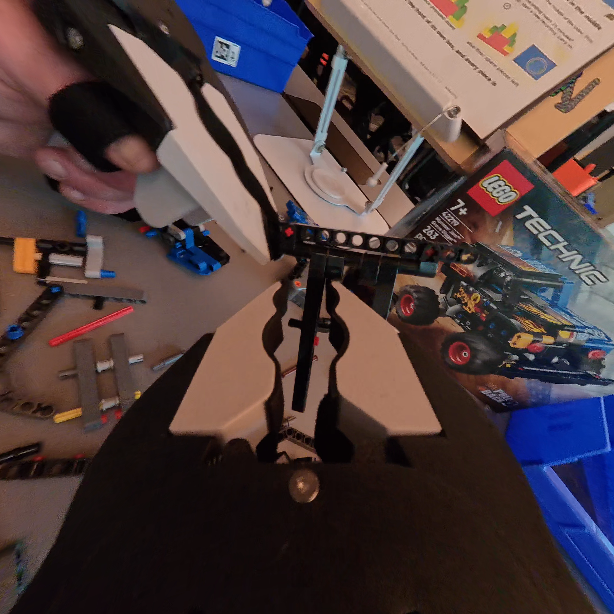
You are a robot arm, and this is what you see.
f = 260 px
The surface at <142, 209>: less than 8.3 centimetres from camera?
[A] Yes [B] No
[B]
